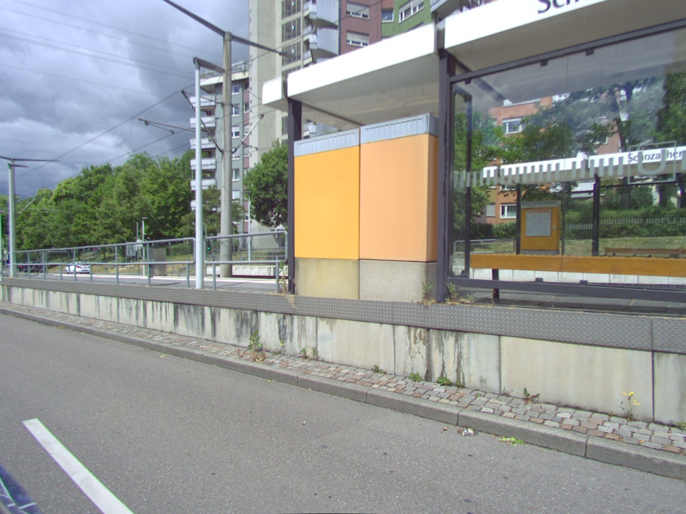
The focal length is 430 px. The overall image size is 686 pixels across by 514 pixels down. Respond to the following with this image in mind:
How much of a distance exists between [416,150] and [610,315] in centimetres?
238

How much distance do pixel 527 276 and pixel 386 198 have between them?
171cm

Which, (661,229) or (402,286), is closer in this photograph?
(402,286)

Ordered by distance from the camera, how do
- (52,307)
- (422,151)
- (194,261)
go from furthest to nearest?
(52,307) > (194,261) > (422,151)

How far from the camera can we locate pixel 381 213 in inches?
195

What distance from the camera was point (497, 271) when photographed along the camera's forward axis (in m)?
4.50

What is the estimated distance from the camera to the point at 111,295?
951cm

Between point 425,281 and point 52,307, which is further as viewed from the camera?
point 52,307

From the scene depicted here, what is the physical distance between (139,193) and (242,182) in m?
12.6

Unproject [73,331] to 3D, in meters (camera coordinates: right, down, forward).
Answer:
(-5.73, 1.54, 8.97)

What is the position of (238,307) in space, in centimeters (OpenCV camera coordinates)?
(-163, 77, 667)

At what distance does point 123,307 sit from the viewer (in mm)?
9132

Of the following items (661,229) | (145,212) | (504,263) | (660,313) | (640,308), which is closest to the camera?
(660,313)

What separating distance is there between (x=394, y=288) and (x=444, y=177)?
130cm

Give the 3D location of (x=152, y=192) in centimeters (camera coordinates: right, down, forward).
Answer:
(-2724, -895, 6052)

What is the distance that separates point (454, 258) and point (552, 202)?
34.9ft

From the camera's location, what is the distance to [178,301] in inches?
306

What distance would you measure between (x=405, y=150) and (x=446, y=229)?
100cm

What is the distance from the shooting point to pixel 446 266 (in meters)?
4.55

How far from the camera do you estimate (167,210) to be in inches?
2322

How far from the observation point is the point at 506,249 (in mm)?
4466

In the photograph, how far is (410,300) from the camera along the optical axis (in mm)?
4720

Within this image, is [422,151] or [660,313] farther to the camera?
[422,151]
